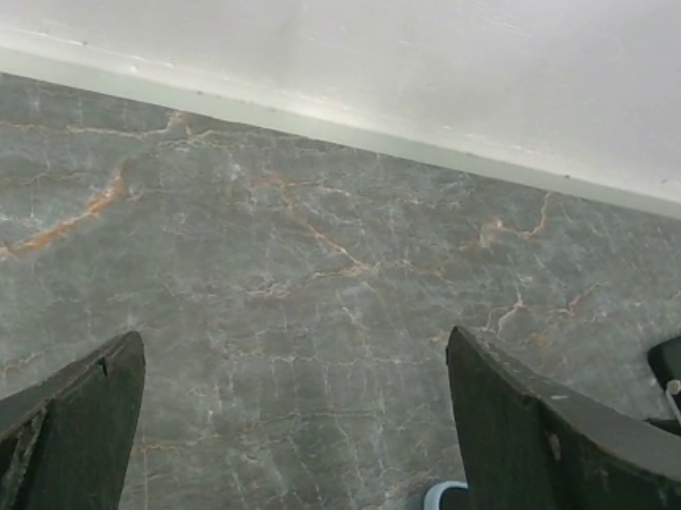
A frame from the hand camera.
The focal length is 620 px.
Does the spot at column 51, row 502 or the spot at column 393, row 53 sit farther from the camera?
spot at column 393, row 53
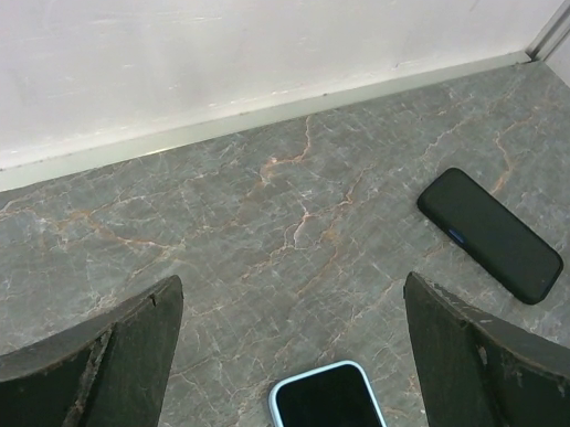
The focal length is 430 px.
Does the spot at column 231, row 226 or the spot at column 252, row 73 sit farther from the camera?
spot at column 252, row 73
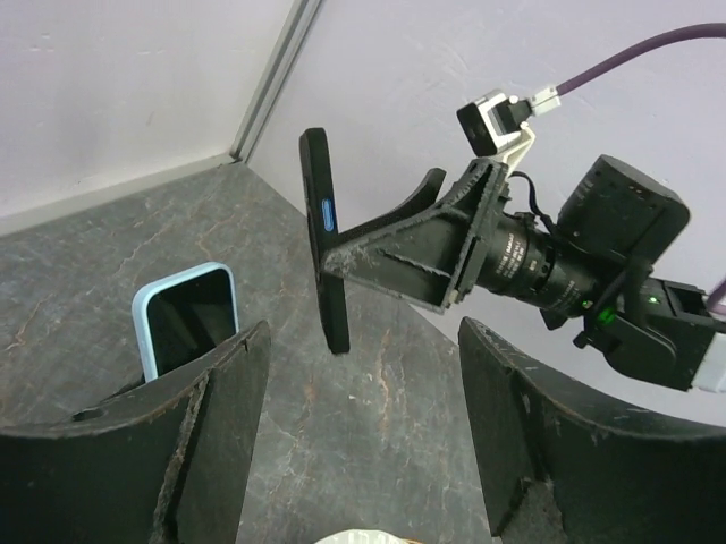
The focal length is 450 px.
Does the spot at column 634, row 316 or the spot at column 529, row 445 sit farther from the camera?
spot at column 634, row 316
